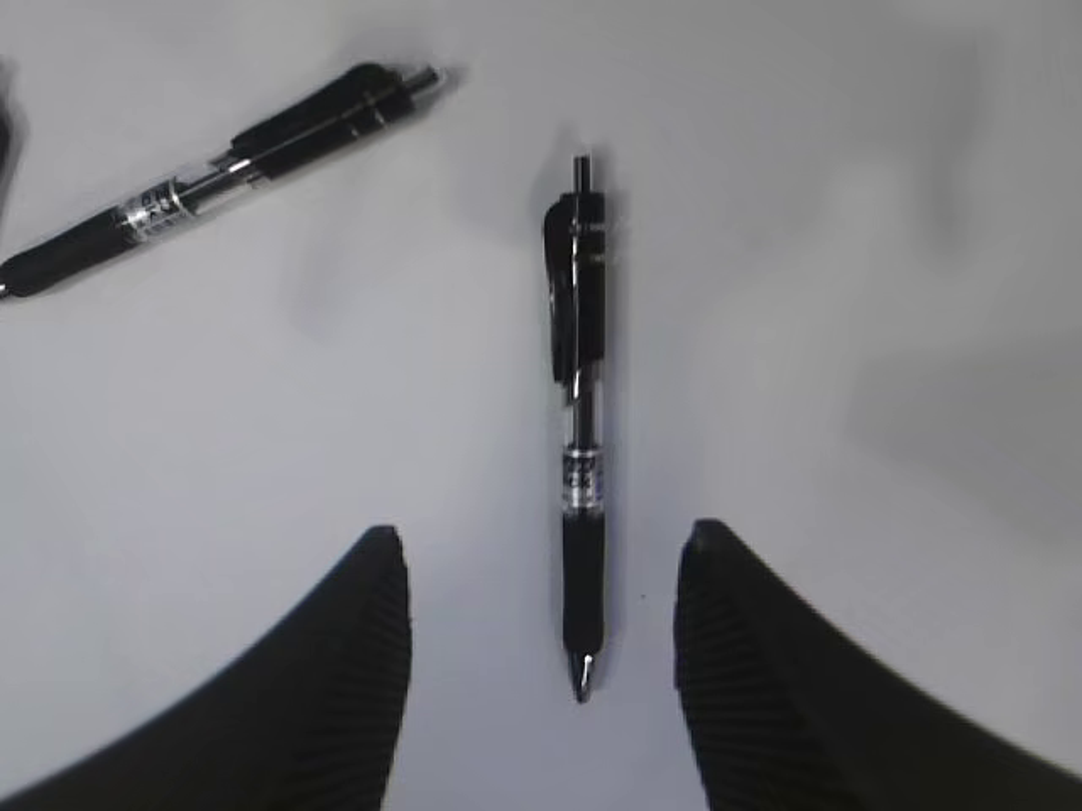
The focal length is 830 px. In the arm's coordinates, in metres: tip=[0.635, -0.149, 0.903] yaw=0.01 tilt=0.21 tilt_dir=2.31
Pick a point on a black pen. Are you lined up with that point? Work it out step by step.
Black pen: at (582, 423)
Going straight down, the gripper lands at: (582, 373)
Offset right in the picture: about 0.000 m
Offset up in the picture: about -0.013 m
Picture right, in the arm's axes = (cos(yaw), sin(yaw)) = (cos(0.01), sin(0.01)) = (1.000, 0.010)
Picture up, in the arm's axes = (-sin(yaw), cos(yaw)) = (-0.010, 1.000)
Move = offset right * picture right + offset up * picture up = 0.000 * (1.000, 0.010) + (-0.013) * (-0.010, 1.000) = (0.000, -0.013) m
Target = tip + move = (0.635, -0.149) + (0.000, -0.013) = (0.635, -0.162) m
Distance to move = sqrt(0.000^2 + (-0.013)^2) = 0.013 m
Lined up (within 0.02 m)? 0.013 < 0.02, so yes
